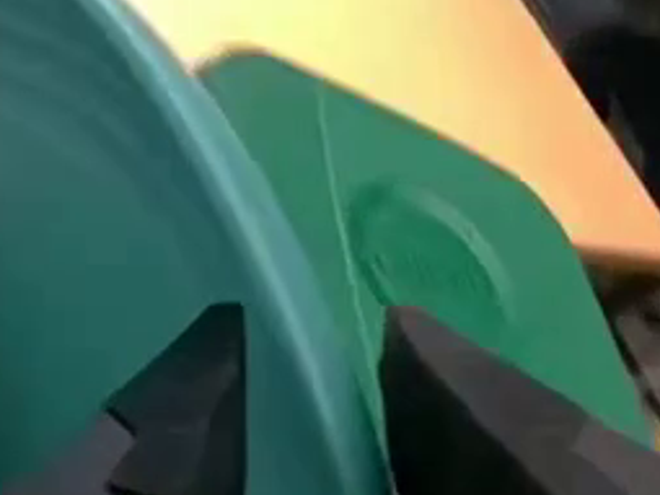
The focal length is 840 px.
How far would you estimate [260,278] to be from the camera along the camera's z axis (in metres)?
0.093

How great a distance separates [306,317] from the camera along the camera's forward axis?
0.093 metres

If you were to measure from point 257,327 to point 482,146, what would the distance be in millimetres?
730

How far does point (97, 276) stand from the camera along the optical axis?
140 millimetres

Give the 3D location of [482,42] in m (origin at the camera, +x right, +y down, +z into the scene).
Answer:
(0.170, -0.234, 0.973)

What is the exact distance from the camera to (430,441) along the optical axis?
0.270 ft

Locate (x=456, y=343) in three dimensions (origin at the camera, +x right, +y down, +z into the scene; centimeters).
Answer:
(1.3, 1.0, 9.5)

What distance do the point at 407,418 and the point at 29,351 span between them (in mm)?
85

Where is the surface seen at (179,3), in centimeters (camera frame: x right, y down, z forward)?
(-11.2, -18.0, 60.3)

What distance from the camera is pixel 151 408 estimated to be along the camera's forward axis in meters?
0.073

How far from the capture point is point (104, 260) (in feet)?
0.455

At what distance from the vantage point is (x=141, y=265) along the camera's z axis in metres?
0.135

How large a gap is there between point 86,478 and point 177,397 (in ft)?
0.052

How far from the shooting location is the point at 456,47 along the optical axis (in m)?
0.908

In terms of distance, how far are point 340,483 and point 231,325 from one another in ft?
0.070

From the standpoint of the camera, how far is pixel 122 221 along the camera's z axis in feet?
0.447

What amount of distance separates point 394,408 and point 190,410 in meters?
0.027

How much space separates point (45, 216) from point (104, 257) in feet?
0.051

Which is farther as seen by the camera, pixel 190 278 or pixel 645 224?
pixel 645 224
